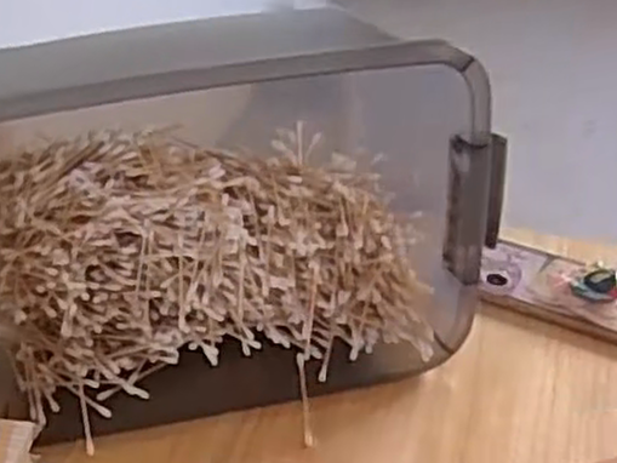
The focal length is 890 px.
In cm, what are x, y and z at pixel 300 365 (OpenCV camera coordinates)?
(-0.8, 9.9, 66.1)

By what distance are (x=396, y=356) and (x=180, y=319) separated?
16.2 cm

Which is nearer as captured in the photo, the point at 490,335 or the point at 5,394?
the point at 5,394

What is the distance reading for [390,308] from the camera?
676mm

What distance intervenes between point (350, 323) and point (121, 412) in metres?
0.18

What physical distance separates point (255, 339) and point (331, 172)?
0.16 meters

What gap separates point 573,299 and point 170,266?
12.61 inches

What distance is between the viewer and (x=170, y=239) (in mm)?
661

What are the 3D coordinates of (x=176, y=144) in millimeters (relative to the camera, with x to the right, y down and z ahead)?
(-106, -69, 700)

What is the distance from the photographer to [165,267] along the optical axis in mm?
668

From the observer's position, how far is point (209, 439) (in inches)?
24.49

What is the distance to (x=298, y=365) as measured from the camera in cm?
66.1

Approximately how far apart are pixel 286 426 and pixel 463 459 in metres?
0.12

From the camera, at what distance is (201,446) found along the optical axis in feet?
2.02

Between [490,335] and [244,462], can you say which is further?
[490,335]

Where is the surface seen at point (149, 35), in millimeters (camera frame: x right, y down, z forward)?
(-122, -149, 669)

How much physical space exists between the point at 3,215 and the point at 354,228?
265 mm

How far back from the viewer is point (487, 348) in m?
0.70

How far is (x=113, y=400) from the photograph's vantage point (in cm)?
62.4

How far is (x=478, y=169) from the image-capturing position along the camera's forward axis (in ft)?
1.97
